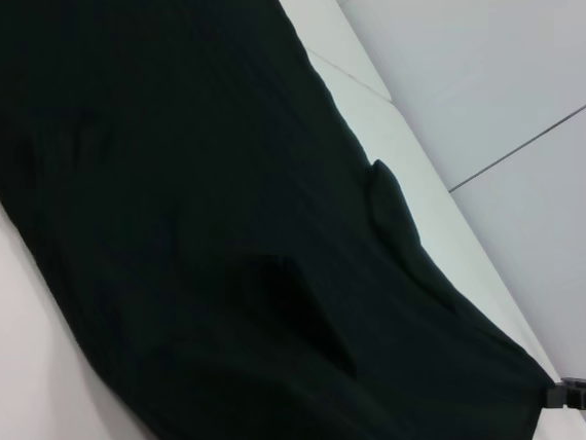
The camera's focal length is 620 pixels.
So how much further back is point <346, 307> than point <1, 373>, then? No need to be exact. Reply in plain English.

The depth gap between point <1, 373> and the farther point <346, 307> is 0.22 m.

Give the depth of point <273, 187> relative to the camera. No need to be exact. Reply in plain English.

Point <273, 187> appears at a camera distance of 0.43 m.

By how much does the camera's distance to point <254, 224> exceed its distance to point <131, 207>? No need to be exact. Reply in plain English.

Along the optical axis, point <254, 224> is offset behind point <131, 207> by 0.08 m.

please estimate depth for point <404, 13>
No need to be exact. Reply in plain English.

The camera sees point <404, 13> at a depth of 1.00 m.

